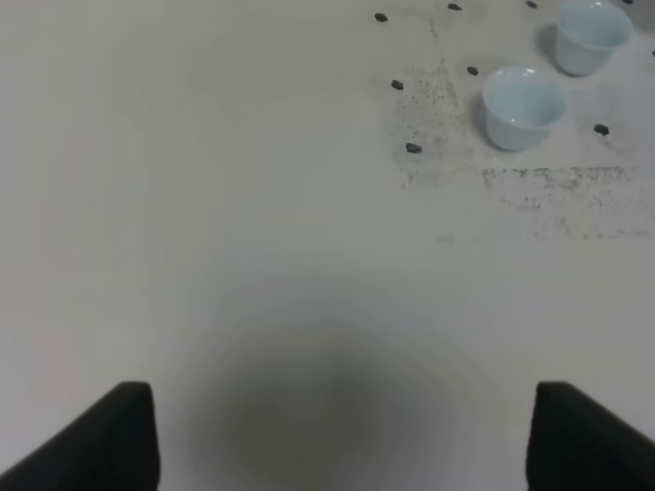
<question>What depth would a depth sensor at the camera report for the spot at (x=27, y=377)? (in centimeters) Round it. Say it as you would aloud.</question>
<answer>Thirty-two centimetres.</answer>
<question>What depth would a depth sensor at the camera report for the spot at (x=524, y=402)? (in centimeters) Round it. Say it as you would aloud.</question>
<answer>Eleven centimetres.</answer>
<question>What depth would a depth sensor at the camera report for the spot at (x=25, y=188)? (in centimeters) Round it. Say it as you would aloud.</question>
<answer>Thirty-nine centimetres.</answer>
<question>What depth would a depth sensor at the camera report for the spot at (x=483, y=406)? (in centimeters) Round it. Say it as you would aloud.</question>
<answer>Thirty-three centimetres.</answer>
